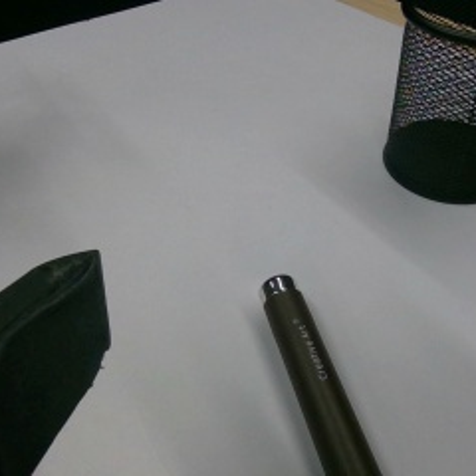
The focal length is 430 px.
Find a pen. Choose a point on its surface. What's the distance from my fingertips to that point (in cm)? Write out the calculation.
Where the fingertips would meet: pixel (313, 262), depth ≈ 11.2 cm
Pen: pixel (346, 453), depth ≈ 15.1 cm
Ahead = object depth - fingertip depth = 15.1 - 11.2 = 3.9 cm
Right of the fingertips ≈ 1.5 cm
Down from the fingertips ≈ 7.0 cm
Straight-line distance = sqrt(ahead^2 + right^2 + down^2) = sqrt(3.9^2 + 1.5^2 + 7.0^2) = 8.2 cm
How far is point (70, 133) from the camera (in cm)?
32.6
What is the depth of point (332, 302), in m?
0.21
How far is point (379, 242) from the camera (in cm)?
24.0
